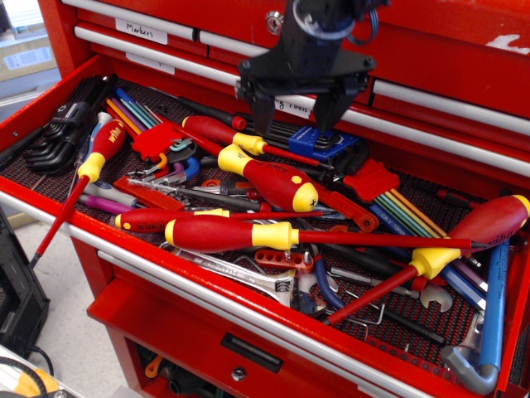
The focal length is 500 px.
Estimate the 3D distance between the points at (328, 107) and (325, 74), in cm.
5.3
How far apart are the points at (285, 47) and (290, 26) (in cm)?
1.8
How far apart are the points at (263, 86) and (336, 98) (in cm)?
6.1
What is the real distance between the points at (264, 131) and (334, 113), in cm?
5.6
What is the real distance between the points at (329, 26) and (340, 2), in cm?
1.9
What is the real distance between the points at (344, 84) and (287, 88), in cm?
4.4
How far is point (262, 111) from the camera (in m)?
0.37
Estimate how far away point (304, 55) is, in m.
0.33
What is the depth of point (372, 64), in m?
0.36
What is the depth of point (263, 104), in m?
0.36
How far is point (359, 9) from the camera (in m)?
0.29
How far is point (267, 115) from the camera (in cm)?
37.5
